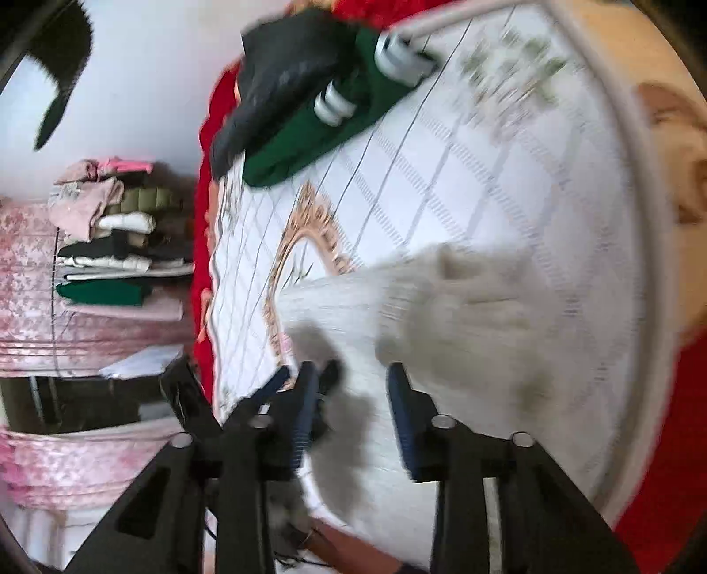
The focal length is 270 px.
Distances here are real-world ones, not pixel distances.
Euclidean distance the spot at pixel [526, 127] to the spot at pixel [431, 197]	4.0 inches
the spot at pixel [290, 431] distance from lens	2.8 inches
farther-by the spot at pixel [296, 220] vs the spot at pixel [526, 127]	6.9 inches
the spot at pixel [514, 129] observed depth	5.9 inches
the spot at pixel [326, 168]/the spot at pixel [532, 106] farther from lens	the spot at pixel [326, 168]
